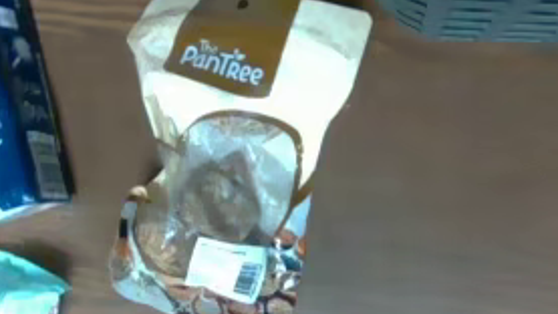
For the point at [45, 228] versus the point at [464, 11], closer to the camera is the point at [464, 11].
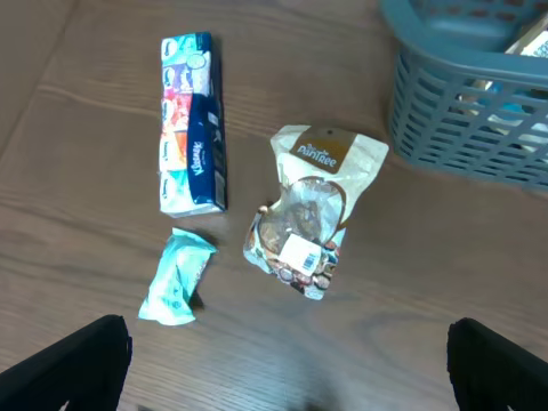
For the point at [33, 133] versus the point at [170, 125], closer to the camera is the point at [170, 125].
